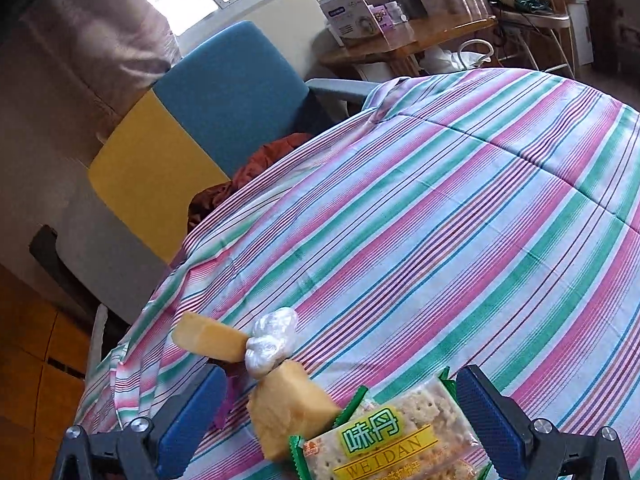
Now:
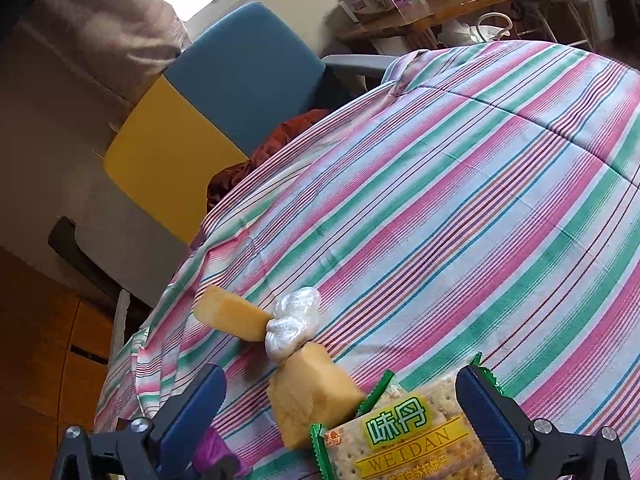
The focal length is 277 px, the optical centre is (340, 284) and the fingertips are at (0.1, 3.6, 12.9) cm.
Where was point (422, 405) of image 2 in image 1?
[394, 415]
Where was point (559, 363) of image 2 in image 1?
[525, 375]
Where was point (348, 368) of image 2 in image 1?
[324, 384]
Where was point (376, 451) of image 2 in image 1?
[352, 459]
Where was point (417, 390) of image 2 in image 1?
[389, 402]
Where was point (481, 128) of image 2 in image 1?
[455, 156]
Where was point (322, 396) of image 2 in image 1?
[300, 410]
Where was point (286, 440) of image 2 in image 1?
[266, 452]
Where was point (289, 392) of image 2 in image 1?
[268, 406]
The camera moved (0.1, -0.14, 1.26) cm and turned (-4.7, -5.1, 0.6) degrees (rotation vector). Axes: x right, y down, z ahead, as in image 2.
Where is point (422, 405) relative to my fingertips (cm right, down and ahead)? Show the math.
Same point in image 1: (394, 415)
Lens distortion: large, but it mostly cancels out here
With the camera's turn undone = (394, 415) rotated by (4.7, 5.1, -0.6) degrees = (419, 390)
Parallax in y = 390 - 405 = -15 px
Pixels from centre = 390 - 284 = 106 px
Depth = (focal length * move down - pixels from centre * move ahead) / parallax = (277 * (-0.14) - 106 * 1.26) / (-15) = (-38.78 - 133.56) / (-15) = -172.34 / (-15) = 11.5 cm
Right of the camera ~ 3.8 cm
Down from the camera ~ 5.6 cm
Offset = (right, down, depth) - fingertips = (3.8, 5.6, 11.5) - (0.1, 3.6, 12.9) = (3.7, 2.0, -1.4) cm
Between the fingers? maybe
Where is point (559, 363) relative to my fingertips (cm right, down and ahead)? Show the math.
Same point in image 1: (525, 375)
Lens distortion: large, but it mostly cancels out here
With the camera's turn undone = (525, 375) rotated by (4.7, 5.1, -0.6) degrees = (559, 353)
Parallax in y = 353 - 363 = -10 px
Pixels from centre = 353 - 284 = 69 px
Depth = (focal length * move down - pixels from centre * move ahead) / parallax = (277 * (-0.14) - 69 * 1.26) / (-10) = (-38.78 - 86.94) / (-10) = -125.72 / (-10) = 12.6 cm
Right of the camera ~ 13.6 cm
Down from the camera ~ 4.9 cm
Offset = (right, down, depth) - fingertips = (13.6, 4.9, 12.6) - (0.1, 3.6, 12.9) = (13.5, 1.3, -0.3) cm
Between the fingers? no
